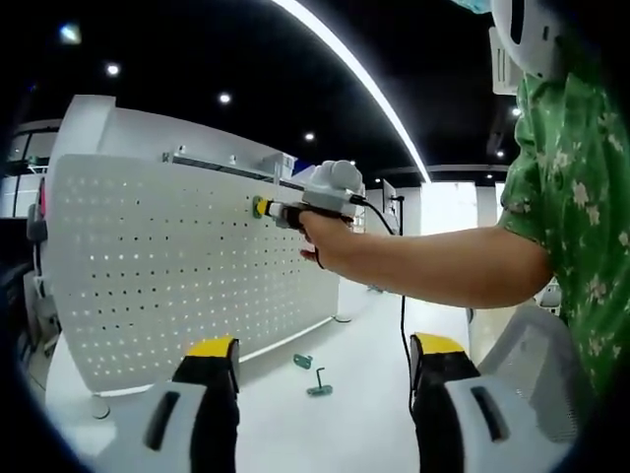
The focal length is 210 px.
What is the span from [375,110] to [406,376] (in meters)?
3.390

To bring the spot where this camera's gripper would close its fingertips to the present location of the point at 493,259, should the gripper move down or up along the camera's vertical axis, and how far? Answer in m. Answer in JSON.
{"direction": "up", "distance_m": 0.033}

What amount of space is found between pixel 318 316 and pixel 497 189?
20.018 ft

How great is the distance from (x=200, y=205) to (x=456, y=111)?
11.706 ft

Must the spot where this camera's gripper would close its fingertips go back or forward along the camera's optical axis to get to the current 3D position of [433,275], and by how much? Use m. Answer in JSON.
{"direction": "forward", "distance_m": 0.069}

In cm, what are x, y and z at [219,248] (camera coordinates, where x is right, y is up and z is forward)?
(-17.8, -1.2, 32.9)

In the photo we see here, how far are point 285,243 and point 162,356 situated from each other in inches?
13.74

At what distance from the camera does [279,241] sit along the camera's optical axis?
445 mm

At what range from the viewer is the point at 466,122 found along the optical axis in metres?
2.415

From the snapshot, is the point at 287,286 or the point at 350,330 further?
the point at 350,330

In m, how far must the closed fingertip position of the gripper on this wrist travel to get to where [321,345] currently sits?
0.395

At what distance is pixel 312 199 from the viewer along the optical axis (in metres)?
0.291

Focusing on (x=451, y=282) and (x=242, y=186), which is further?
(x=242, y=186)

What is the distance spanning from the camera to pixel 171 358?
24.0 centimetres

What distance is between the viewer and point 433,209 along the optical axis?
16.023 feet

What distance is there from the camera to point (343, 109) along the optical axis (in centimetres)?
277.5

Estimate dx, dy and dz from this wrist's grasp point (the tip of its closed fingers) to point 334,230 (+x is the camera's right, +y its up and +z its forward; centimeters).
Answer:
(1.9, 6.6, 15.1)

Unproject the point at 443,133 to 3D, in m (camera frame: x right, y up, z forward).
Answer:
(2.237, 1.992, 2.972)

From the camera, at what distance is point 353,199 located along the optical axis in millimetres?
286

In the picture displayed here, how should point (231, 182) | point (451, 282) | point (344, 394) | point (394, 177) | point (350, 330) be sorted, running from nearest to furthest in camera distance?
1. point (451, 282)
2. point (344, 394)
3. point (231, 182)
4. point (350, 330)
5. point (394, 177)

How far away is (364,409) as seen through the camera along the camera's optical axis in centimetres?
24.2

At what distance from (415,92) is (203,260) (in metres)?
3.104

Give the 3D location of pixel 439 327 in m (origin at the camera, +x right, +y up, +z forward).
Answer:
(0.356, -0.260, 0.520)

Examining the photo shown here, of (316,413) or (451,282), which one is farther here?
(316,413)

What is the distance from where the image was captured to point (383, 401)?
25.7 centimetres

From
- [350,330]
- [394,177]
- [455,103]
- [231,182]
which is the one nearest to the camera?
[231,182]

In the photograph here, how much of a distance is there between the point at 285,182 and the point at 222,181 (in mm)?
2753
